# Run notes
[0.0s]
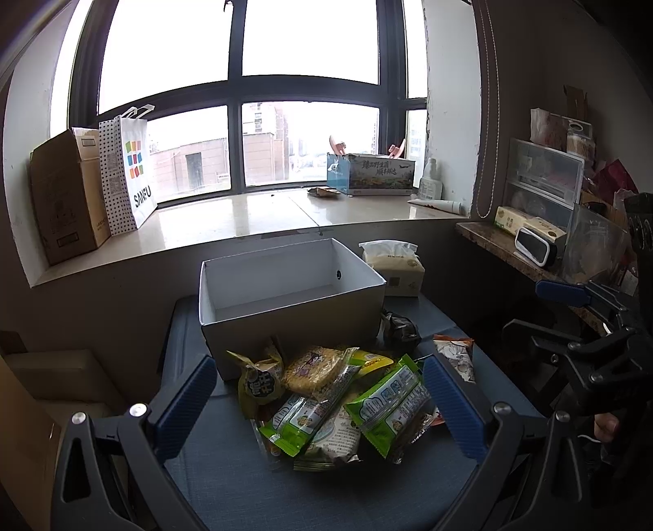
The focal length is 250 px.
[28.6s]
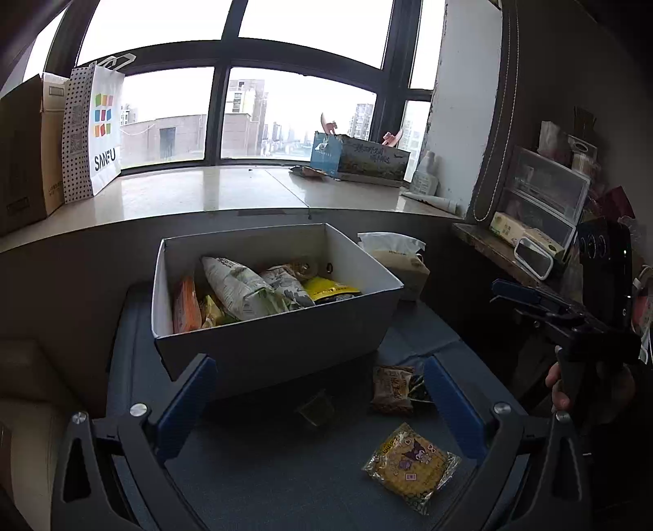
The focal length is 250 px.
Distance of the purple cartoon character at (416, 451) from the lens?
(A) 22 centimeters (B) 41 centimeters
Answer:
(A)
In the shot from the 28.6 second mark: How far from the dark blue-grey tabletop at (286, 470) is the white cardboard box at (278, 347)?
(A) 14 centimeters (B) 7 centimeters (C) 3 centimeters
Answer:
(A)
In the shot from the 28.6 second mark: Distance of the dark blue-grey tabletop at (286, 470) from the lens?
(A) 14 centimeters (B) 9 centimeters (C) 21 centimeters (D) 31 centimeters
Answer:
(C)
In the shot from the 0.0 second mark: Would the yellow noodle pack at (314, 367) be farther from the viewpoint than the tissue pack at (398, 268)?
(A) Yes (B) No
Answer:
(B)
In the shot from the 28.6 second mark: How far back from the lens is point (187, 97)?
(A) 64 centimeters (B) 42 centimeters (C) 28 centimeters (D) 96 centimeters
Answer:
(A)
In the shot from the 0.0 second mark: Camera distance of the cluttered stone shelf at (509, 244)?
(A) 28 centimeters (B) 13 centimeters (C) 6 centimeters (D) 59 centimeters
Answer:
(D)
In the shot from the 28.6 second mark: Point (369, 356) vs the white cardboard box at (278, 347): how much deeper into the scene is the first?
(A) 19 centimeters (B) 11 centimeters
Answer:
(B)
